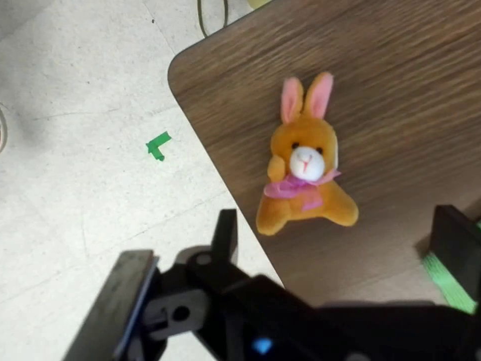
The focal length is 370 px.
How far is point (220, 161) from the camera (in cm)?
22.2
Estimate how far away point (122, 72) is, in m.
0.919
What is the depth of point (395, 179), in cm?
21.4
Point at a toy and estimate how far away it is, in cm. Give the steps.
Position in the image: (302, 196)
Endpoints: (291, 78), (307, 218)
Apparent size = √((307 - 291)² + (218 - 78)²) = 141 px
Real size ≈ 7.6 cm
Depth = focal length × real size / apparent size = 370 × 7.6 / 141 = 19.9 cm
